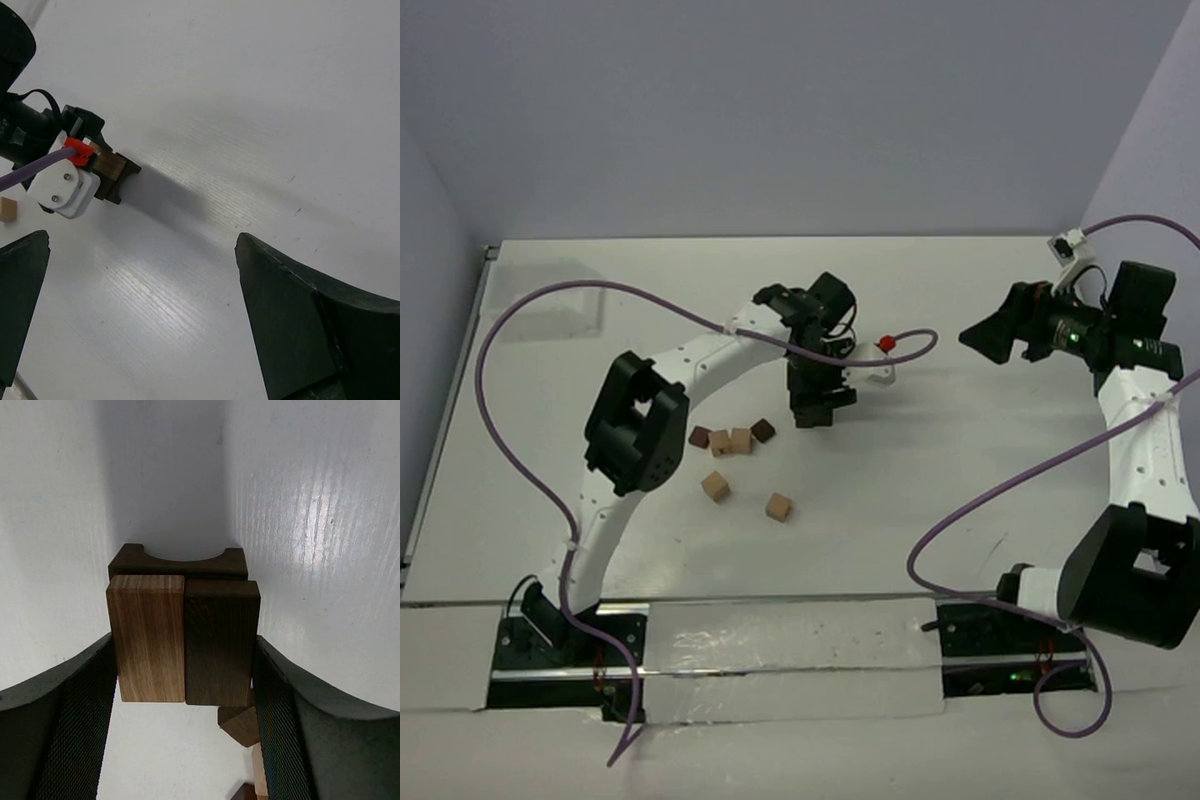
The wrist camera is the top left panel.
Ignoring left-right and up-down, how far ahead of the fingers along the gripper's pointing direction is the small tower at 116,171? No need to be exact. 8 inches
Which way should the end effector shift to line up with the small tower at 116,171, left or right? Left
